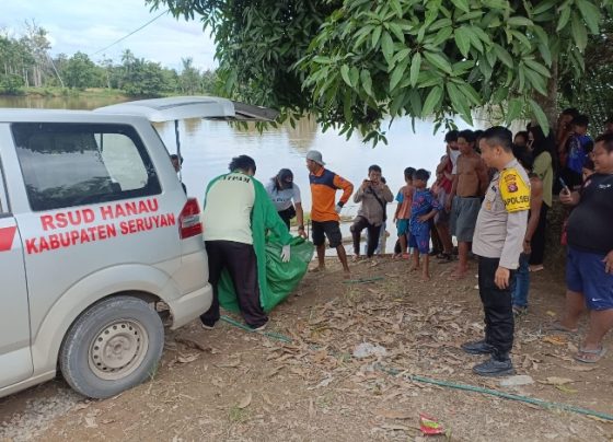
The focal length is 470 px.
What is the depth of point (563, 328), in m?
3.728
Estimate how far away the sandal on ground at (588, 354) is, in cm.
325.1
